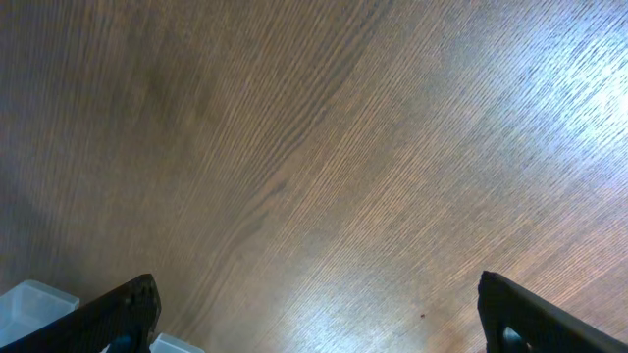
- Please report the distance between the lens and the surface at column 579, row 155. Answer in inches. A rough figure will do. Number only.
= 9
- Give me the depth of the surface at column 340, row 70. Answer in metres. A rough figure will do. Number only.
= 0.23
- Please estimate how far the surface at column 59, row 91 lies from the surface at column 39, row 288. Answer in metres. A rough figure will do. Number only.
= 0.25
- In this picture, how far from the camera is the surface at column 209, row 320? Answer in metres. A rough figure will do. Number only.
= 0.37
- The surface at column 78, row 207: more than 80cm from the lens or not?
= no
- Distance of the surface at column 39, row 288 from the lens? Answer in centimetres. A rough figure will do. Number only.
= 37
